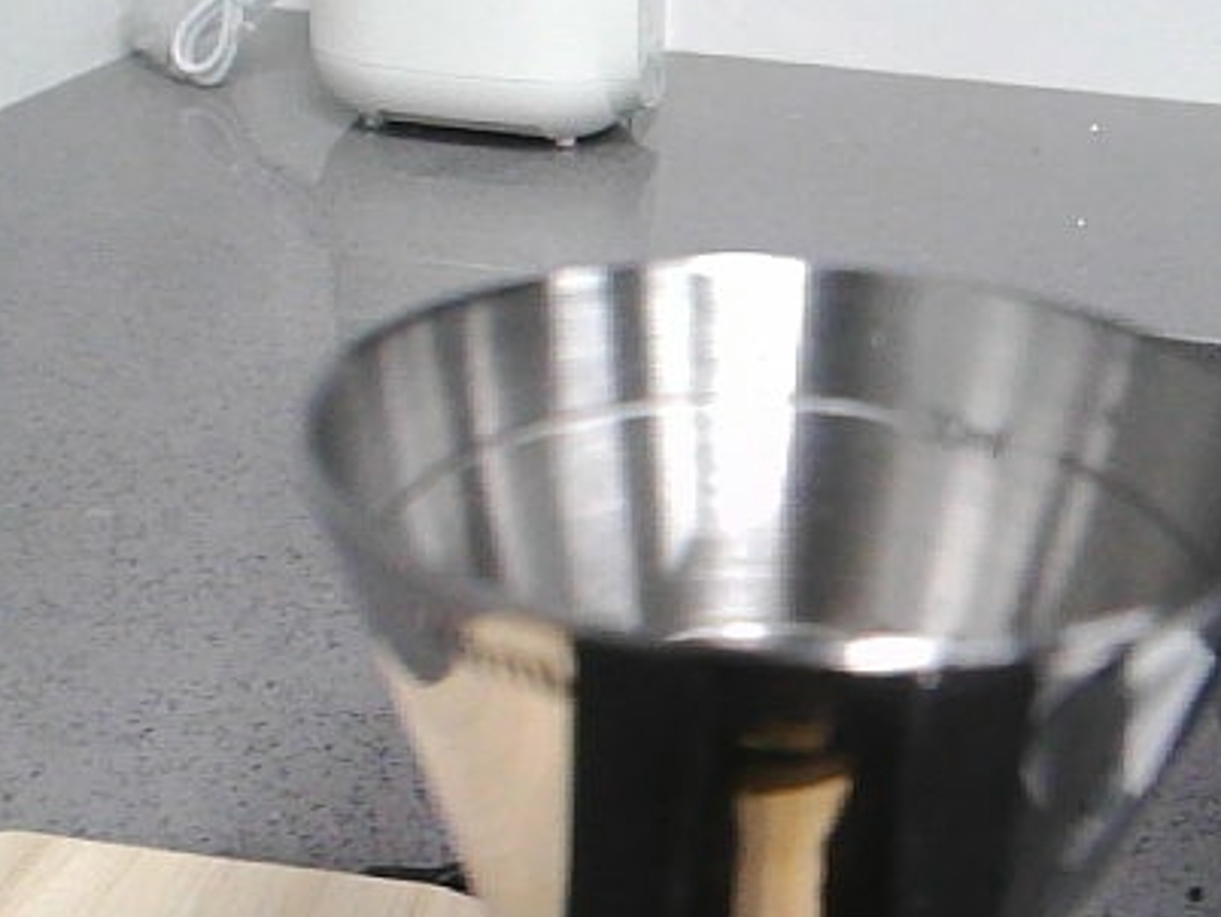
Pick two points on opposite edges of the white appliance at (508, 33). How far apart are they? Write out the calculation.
Real size ≈ 21.3 cm
Edges: (311, 33), (660, 33)
Size in the image = 660 - 311 = 349 px
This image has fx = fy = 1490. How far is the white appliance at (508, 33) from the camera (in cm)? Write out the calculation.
Depth = focal length · real size / size in the image = 1490 · 21.3 / 349 = 90.9 cm
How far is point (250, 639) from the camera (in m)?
0.436
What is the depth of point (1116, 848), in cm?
7.0
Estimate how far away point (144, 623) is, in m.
0.437
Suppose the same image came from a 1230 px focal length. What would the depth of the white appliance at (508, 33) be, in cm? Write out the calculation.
Depth = focal length · real size / size in the image = 1230 · 21.3 / 349 = 75.1 cm
